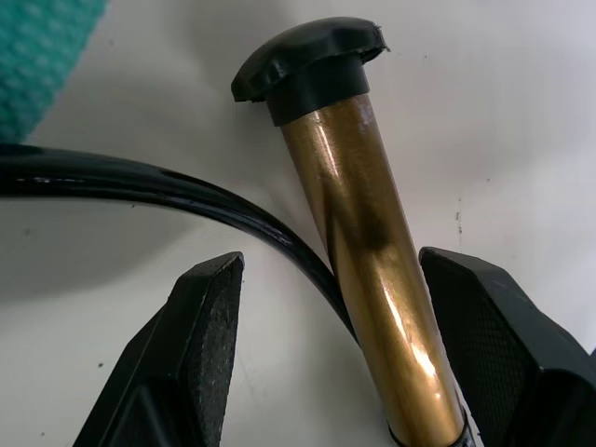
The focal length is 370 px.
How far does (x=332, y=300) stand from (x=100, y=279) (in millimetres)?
74

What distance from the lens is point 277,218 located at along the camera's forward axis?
0.429 feet

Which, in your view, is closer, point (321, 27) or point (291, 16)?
point (321, 27)

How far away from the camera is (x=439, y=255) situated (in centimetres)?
9.1

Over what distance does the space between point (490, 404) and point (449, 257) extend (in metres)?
0.032

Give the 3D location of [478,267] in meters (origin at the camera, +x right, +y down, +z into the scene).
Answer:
(0.038, 0.010, 0.077)

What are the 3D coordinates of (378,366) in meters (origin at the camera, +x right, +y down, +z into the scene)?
(0.028, 0.050, 0.126)

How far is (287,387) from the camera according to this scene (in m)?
0.135

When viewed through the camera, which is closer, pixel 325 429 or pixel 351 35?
pixel 351 35

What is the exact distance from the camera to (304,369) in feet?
0.452

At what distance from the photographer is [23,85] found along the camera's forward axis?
3.33 inches

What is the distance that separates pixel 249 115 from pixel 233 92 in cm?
1.6

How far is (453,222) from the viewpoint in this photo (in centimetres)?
19.6

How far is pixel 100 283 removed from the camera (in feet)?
0.339

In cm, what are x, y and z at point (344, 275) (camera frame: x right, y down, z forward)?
(1.5, 1.7, 11.9)

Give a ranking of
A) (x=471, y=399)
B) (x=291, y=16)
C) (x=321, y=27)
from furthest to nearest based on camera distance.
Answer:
(x=291, y=16)
(x=321, y=27)
(x=471, y=399)

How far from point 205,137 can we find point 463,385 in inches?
3.84

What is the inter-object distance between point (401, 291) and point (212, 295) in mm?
62

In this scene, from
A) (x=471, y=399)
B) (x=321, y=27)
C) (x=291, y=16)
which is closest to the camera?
(x=471, y=399)

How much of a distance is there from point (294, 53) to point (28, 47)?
6.3 centimetres

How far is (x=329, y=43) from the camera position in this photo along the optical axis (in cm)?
9.6

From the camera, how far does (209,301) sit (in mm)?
71

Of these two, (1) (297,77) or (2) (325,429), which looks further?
(2) (325,429)
